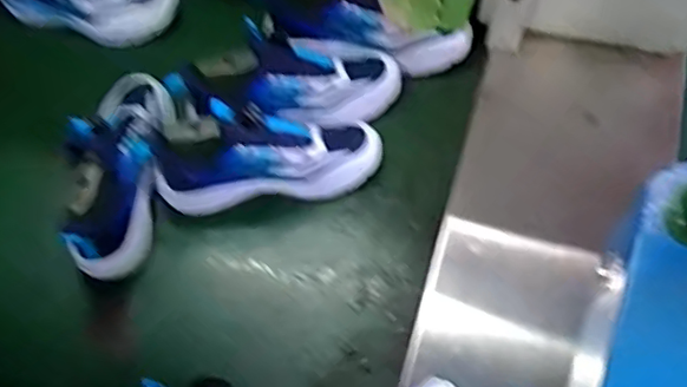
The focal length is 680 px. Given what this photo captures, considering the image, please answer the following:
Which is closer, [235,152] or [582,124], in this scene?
[235,152]

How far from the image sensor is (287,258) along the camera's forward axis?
2.604ft

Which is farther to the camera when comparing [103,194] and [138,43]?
[138,43]

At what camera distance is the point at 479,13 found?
866 mm

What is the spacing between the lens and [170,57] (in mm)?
996

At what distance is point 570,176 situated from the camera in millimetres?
846

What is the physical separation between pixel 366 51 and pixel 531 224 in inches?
11.64

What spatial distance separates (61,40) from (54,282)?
388mm

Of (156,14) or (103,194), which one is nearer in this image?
(103,194)

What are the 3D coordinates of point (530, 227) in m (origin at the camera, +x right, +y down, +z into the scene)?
(0.228, 0.041, 0.839)

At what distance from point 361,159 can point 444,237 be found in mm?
135

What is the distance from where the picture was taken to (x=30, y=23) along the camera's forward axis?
96.0cm

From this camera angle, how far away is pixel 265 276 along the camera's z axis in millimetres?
786

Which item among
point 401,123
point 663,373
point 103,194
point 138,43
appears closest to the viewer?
point 663,373

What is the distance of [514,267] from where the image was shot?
746 millimetres

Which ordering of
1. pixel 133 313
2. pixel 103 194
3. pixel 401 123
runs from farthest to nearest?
1. pixel 401 123
2. pixel 133 313
3. pixel 103 194

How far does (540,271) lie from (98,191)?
47.9 cm

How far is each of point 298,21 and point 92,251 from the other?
0.373 m

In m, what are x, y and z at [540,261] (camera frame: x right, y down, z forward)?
(0.213, 0.074, 0.744)

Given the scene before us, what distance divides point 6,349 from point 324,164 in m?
0.426

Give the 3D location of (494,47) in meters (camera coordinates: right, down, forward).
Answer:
(0.191, -0.185, 0.871)

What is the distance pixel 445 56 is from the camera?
0.876 meters

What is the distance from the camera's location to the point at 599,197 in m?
0.848
